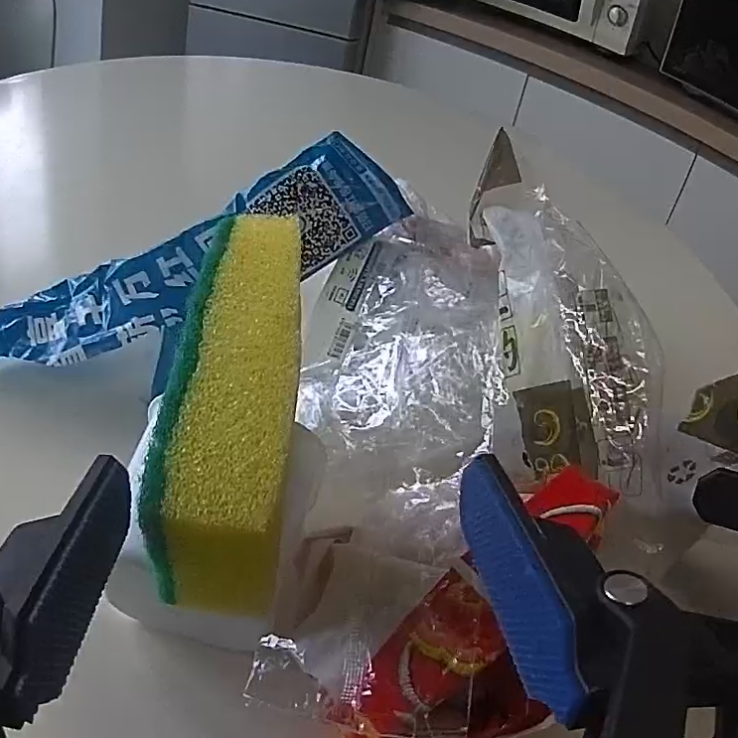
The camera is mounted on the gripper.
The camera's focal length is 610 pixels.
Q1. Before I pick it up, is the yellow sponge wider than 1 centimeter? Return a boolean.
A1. True

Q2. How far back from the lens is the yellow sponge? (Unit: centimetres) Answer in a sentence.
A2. The yellow sponge sits about 11.1 centimeters away.

